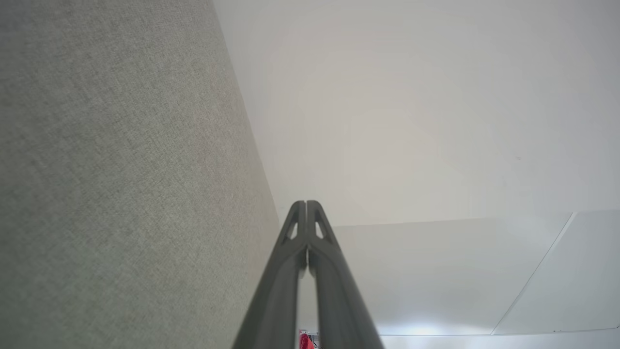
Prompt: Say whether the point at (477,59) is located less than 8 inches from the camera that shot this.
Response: No

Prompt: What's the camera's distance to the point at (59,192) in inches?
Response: 4.4 inches

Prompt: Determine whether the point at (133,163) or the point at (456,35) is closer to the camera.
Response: The point at (133,163)

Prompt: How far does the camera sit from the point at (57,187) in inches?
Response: 4.4 inches

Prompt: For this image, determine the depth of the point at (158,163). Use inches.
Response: 6.9 inches

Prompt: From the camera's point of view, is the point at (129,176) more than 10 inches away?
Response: No

